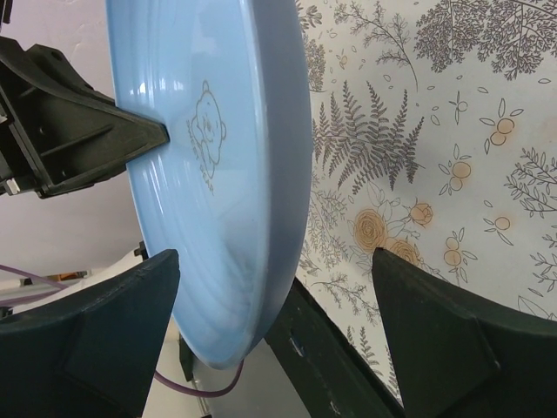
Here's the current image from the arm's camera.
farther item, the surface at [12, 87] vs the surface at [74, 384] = surface at [12, 87]
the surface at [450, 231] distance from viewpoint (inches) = 9
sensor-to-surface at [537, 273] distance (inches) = 8
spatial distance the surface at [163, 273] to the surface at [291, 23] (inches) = 4
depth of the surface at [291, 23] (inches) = 3
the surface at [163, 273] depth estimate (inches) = 5
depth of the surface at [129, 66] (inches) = 8
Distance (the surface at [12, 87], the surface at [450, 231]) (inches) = 12
